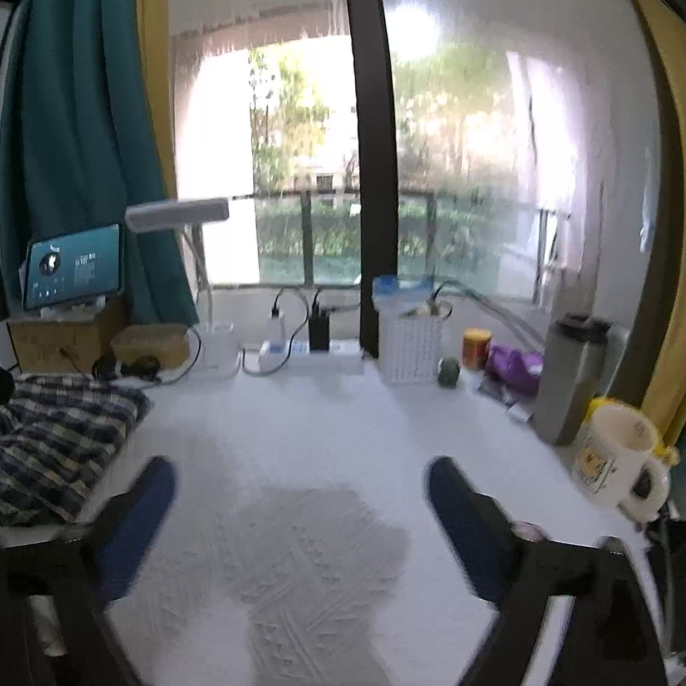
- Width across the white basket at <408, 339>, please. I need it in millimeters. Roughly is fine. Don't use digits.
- One hundred two millimetres
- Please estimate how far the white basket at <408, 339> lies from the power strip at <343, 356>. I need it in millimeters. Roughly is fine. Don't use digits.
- One hundred thirty-five millimetres
